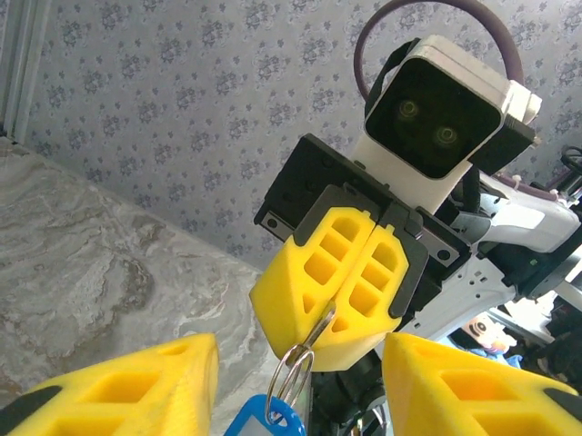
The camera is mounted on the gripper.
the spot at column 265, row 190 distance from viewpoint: 760 mm.
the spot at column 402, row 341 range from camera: 82 mm.
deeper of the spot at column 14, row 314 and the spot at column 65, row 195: The spot at column 65, row 195.
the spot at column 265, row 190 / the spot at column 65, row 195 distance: 373 mm.
